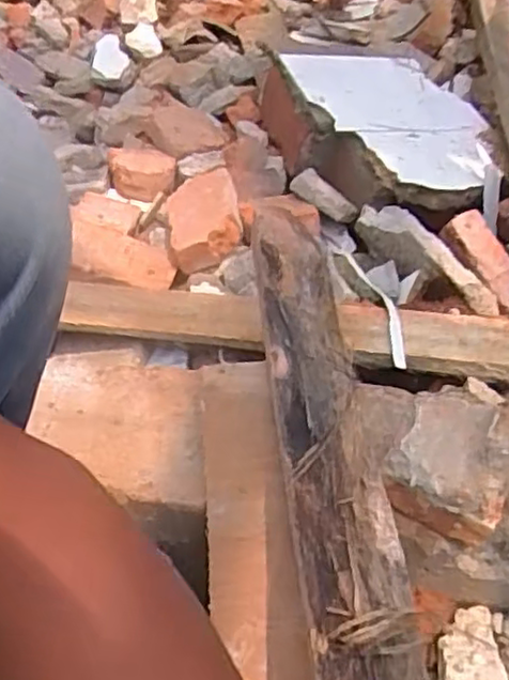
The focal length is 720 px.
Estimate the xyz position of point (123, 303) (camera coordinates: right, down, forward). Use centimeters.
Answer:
(-13.4, -3.8, 74.3)

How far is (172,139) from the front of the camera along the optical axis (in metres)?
1.001

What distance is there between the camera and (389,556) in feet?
1.434

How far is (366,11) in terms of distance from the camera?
1228mm

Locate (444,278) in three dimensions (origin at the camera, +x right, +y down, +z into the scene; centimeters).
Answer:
(20.9, -6.8, 79.0)

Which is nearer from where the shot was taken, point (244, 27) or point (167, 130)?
point (167, 130)

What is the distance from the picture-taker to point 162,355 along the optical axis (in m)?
0.772

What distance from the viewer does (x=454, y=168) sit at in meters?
0.872

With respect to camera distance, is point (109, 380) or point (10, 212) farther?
point (109, 380)

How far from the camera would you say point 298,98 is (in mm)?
923

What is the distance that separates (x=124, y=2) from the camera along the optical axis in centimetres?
122.3

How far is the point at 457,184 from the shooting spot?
0.848 meters

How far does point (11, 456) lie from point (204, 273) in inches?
24.33

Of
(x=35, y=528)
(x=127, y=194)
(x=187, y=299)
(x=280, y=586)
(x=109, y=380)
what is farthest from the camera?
(x=127, y=194)

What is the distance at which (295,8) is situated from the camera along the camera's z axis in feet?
3.995

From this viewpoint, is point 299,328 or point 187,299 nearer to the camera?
point 299,328

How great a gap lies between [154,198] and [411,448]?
552 millimetres

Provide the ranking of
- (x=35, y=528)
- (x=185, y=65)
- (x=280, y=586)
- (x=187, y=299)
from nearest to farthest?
(x=35, y=528) < (x=280, y=586) < (x=187, y=299) < (x=185, y=65)

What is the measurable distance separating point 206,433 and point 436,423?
18.3cm

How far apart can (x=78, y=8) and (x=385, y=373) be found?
0.955m

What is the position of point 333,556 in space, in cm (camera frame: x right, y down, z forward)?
(4.8, 13.2, 44.1)

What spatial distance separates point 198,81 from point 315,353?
2.244ft

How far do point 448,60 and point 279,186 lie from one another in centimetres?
43.7
